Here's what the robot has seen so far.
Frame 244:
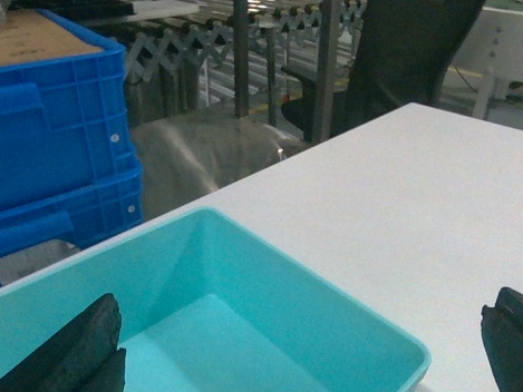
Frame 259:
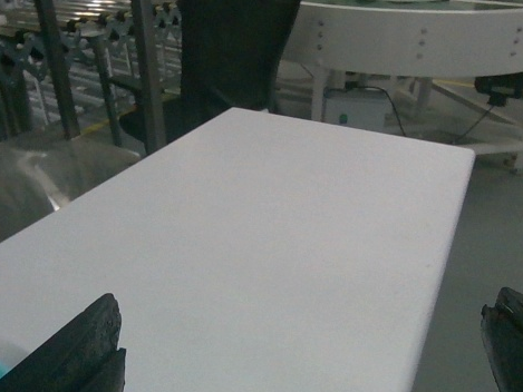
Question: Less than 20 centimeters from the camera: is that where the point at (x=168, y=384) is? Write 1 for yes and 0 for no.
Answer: 0

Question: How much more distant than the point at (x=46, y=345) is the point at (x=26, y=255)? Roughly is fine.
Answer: Approx. 44 centimeters

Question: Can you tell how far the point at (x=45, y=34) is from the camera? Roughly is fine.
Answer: Approx. 131 centimeters

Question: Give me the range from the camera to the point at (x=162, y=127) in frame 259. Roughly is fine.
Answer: Approx. 126 centimeters

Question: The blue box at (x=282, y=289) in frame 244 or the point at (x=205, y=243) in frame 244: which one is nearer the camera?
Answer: The blue box at (x=282, y=289) in frame 244

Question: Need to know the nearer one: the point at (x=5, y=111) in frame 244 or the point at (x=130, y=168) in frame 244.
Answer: The point at (x=5, y=111) in frame 244

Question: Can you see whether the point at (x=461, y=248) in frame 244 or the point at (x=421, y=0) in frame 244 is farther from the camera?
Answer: The point at (x=421, y=0) in frame 244

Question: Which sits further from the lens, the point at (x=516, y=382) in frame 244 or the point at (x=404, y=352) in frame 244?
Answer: The point at (x=404, y=352) in frame 244

